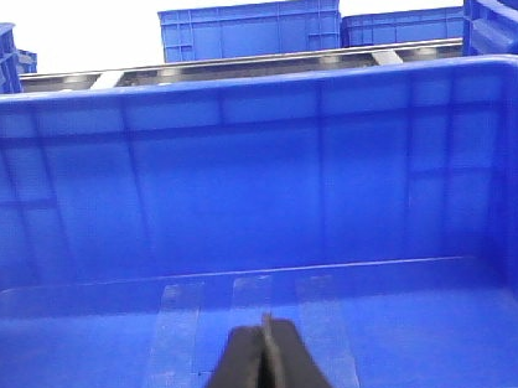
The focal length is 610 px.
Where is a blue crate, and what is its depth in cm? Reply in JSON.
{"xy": [293, 25], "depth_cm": 148.1}
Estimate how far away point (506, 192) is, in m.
0.44
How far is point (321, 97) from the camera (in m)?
0.43
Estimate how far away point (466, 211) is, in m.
0.47
